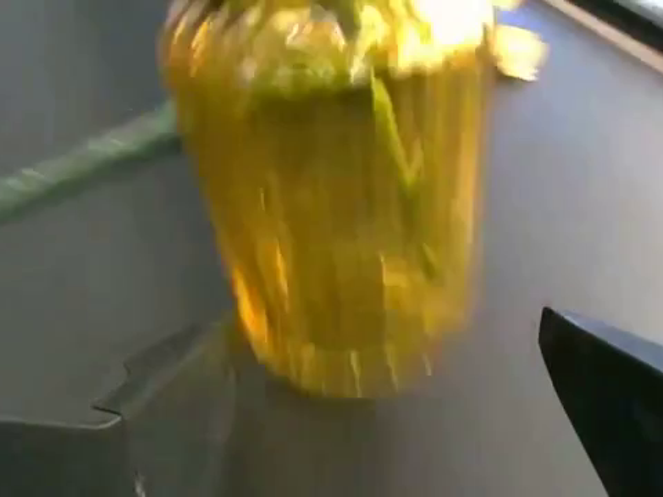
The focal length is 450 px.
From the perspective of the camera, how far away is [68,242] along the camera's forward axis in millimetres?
159

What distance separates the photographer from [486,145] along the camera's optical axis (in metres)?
0.214

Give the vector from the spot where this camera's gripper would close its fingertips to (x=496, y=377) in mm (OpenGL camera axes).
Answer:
(32, -21, -27)

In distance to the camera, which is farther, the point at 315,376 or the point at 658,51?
the point at 658,51

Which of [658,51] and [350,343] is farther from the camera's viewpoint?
[658,51]

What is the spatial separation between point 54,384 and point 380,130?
0.113 meters

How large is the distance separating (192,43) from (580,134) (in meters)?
0.214

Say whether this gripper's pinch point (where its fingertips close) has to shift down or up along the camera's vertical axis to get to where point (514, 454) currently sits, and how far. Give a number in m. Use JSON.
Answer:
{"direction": "down", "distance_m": 0.038}

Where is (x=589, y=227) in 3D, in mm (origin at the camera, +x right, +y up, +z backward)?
(109, 9, -182)

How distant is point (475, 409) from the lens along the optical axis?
12.8 cm

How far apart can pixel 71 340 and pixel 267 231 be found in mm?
83

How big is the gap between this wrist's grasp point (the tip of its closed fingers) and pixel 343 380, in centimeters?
2.1

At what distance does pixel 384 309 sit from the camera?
0.101 metres

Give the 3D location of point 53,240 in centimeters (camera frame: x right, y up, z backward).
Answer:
(-9.5, 0.3, -15.9)

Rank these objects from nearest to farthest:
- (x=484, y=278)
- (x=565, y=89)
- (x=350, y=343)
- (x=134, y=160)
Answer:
(x=350, y=343) → (x=484, y=278) → (x=134, y=160) → (x=565, y=89)

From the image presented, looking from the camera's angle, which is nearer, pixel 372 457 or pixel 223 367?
pixel 223 367

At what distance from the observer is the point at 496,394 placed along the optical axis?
131mm

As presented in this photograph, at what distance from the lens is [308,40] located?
0.077 meters

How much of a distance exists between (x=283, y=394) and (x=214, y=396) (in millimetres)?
43

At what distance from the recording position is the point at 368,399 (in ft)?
0.422

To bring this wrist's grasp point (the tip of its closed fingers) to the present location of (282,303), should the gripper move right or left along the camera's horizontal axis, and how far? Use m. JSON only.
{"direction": "left", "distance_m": 0.029}

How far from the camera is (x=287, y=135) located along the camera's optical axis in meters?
0.079

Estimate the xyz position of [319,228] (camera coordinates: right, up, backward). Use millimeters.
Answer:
(-2, 4, -88)

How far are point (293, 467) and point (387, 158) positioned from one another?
8.3 centimetres

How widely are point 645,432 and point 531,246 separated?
0.362 ft

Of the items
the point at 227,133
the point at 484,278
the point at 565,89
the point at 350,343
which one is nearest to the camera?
the point at 227,133

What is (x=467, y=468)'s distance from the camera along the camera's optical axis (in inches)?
4.60
